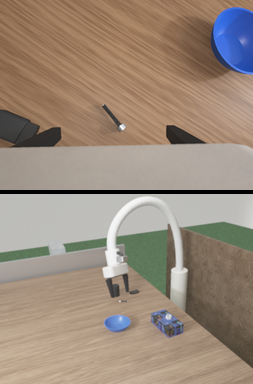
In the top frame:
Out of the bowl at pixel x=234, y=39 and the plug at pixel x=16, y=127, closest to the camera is the plug.
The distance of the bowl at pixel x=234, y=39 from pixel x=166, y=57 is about 0.118 m.
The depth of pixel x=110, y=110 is 0.183 m.
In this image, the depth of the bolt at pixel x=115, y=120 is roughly 0.175 m.
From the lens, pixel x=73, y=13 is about 0.198 m away.
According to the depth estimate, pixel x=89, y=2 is 0.205 m from the camera.
